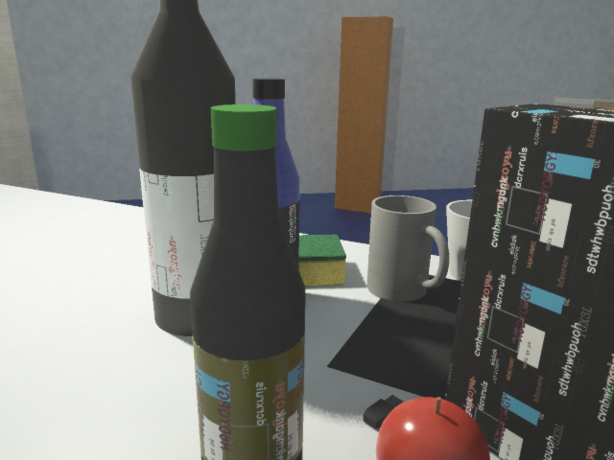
Input: Tell me how far it is between the bottle near (247,302) and the plug near (380,411). (in cm) Leave out the unit.
Output: 18.4
Input: In this picture, how far from the camera is the plug near (380,411)? (in cm) Leave out the unit.
Output: 36.4
Input: How much distance separates the camera from the bottle near (247,302)? (in cm) Leave out the unit.
Output: 23.2
Input: Could you check if the mug near (404,248) is closer to the camera than 26 centimeters? Return a boolean.
Output: False
Input: For the point at (210,35) and the point at (515,160), whose distance to the camera is larger?
Output: point at (210,35)
Input: How far does the camera sit from the point at (159,398)? (in cm) Leave out the unit.
Output: 38.6
